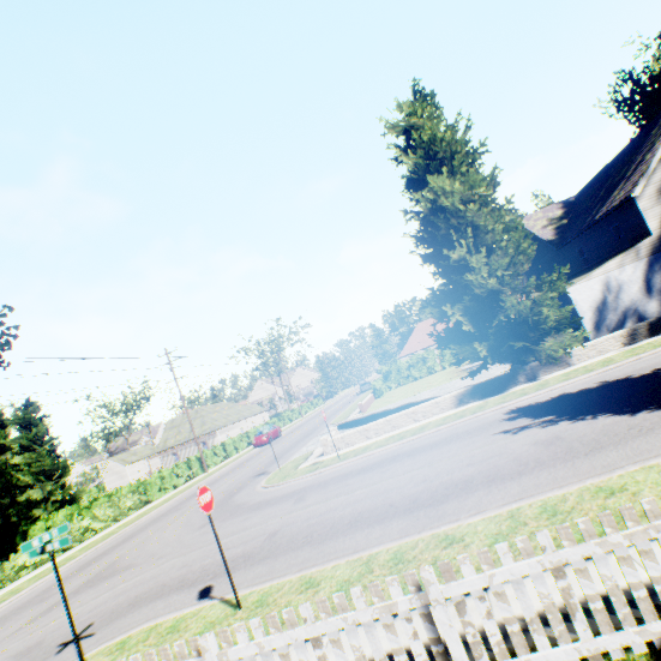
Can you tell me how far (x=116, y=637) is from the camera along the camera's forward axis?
26.6ft

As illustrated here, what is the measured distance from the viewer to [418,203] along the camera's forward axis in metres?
21.0

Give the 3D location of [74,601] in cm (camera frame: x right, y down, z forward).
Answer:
(-784, 834, 1187)

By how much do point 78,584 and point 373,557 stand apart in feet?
42.1

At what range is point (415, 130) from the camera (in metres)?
20.1

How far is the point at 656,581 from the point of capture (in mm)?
3318

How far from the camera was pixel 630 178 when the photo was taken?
851 inches

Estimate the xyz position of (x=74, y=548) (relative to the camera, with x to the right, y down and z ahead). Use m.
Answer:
(-14.05, 12.06, 21.35)

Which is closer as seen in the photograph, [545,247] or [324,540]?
[324,540]

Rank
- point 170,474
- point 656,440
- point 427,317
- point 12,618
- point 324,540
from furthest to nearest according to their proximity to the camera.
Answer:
point 427,317
point 170,474
point 12,618
point 324,540
point 656,440

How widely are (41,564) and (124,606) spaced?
1536 centimetres

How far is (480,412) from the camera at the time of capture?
1534 centimetres

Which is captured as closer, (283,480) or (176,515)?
(283,480)

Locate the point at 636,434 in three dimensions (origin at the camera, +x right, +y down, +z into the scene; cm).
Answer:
(648, 221, 787)

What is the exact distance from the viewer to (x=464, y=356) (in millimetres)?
17929

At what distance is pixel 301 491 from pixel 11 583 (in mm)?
15783

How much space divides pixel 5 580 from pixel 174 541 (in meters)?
11.2

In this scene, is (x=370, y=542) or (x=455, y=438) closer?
(x=370, y=542)

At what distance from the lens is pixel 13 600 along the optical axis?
50.5 ft

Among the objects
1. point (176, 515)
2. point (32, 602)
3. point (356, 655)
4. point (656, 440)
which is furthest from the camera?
point (176, 515)

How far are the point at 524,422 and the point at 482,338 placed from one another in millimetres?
7689

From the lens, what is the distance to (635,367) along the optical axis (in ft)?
43.3

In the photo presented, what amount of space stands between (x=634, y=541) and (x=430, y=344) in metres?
59.8
